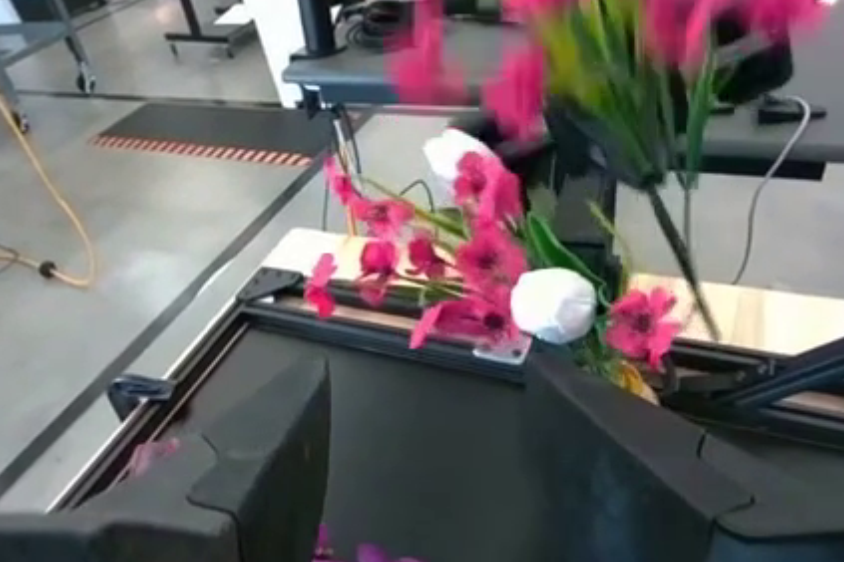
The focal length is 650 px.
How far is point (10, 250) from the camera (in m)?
2.92
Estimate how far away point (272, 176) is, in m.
3.03
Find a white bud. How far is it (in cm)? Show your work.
Position in the image: (443, 152)
Edges: (432, 169), (474, 138)
Apparent size = sqrt((474 - 432)^2 + (169 - 138)^2) = 52 px
Physical size: about 3.0 cm
Distance = focal length * physical size / apparent size = 650 * 3.0 / 52 = 37.5 cm
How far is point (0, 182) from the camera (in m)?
3.58
